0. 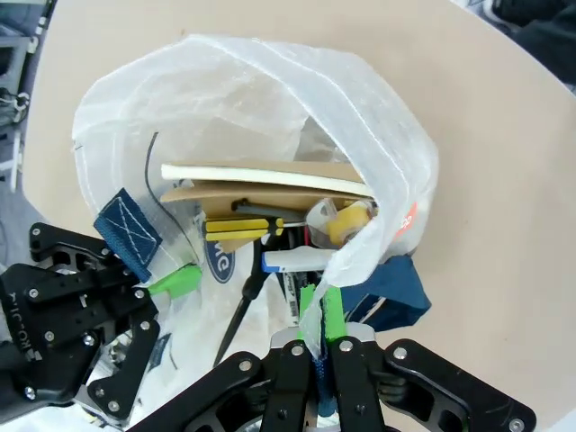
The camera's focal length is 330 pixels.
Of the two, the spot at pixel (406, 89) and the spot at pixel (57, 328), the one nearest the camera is the spot at pixel (57, 328).
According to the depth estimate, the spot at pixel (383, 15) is 29 centimeters from the camera.
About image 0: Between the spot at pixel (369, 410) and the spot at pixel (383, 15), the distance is 36 centimeters.
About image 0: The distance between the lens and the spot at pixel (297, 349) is 10 centimeters.
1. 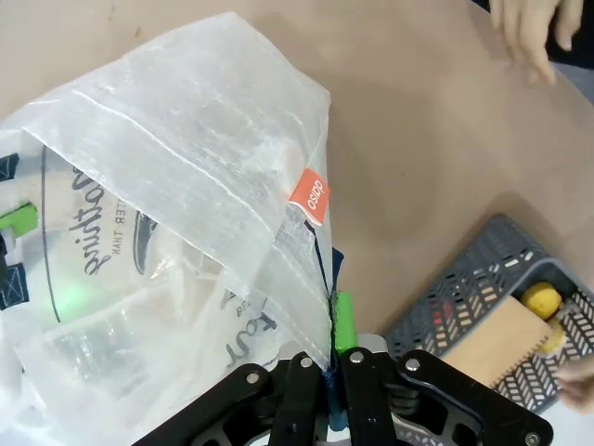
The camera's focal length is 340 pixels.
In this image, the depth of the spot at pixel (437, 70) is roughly 30 centimeters.
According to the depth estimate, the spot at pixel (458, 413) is 7 centimeters from the camera.
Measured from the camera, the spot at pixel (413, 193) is 36 centimeters away.
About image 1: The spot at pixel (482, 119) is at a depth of 30 centimeters.
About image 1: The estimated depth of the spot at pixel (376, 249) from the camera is 39 centimeters.
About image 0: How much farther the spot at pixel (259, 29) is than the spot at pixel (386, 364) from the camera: 25 centimeters.
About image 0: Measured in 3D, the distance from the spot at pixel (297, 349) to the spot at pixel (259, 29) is 36 centimeters.
